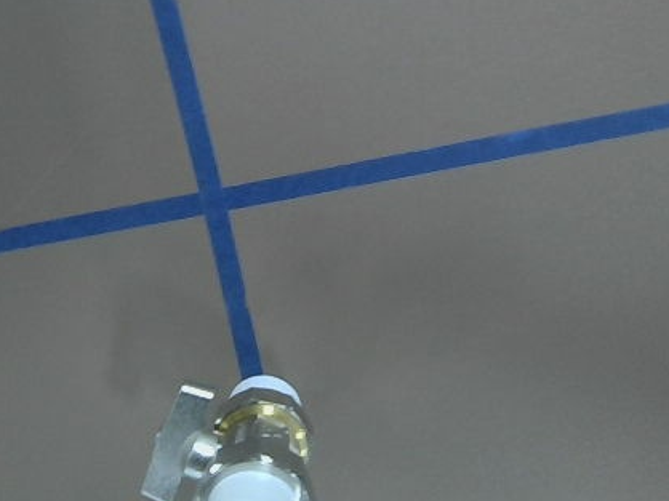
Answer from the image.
Find the depth of the spot at column 400, row 127. In centimetres, please. Reply in plain English.
Answer:
30.1 cm or so.
Find the depth of the spot at column 527, row 279. In centimetres, please. Reply in plain English.
Answer:
32.0 cm or so.
Find the depth of the spot at column 445, row 394. In centimetres, please. Reply in plain English.
Answer:
33.4 cm or so.
Find the depth of the spot at column 72, row 184. In centimetres, please. Reply in plain English.
Answer:
30.3 cm or so.
Find the depth of the spot at column 540, row 322. In centimetres, please. Reply in plain English.
Answer:
32.6 cm or so.
Find the depth of the spot at column 116, row 287. In centimetres, please. Reply in plain English.
Answer:
31.6 cm or so.
From where this photo was taken, how far away is the spot at column 520, row 120? In centimetres, please. Reply in plain English.
Answer:
Depth: 30.2 cm.
Find the real distance, not the image one, between the spot at column 72, row 184 and the spot at column 540, row 322. In centimetres, please. Reply in plain English.
Answer:
Straight line: 20.7 cm.
